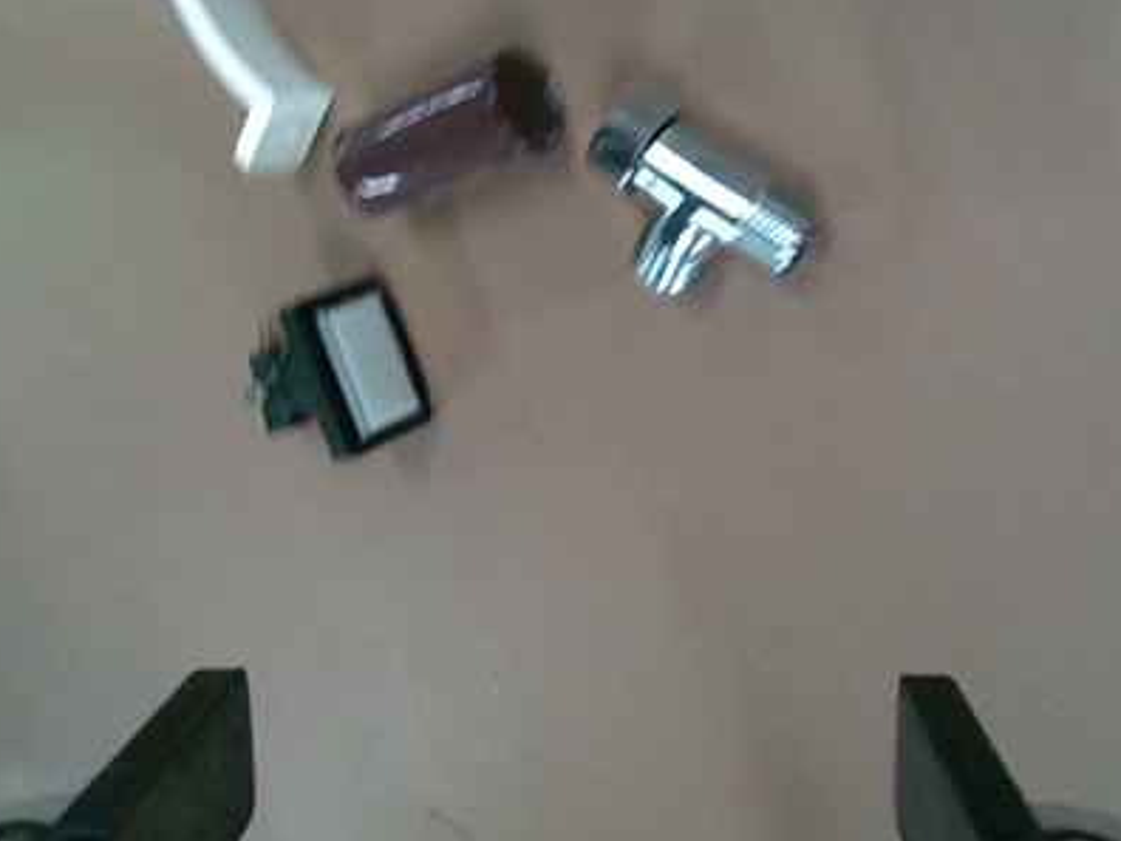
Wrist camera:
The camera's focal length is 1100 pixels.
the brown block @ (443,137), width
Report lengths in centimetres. approx. 2.4 cm
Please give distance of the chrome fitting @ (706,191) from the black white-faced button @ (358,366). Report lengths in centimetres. approx. 12.8 cm
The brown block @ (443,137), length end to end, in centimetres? approx. 6.3 cm
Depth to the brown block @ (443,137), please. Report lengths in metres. approx. 0.290 m
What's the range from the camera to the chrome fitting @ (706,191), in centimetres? approx. 27.0 cm
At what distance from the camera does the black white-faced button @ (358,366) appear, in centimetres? approx. 33.3 cm
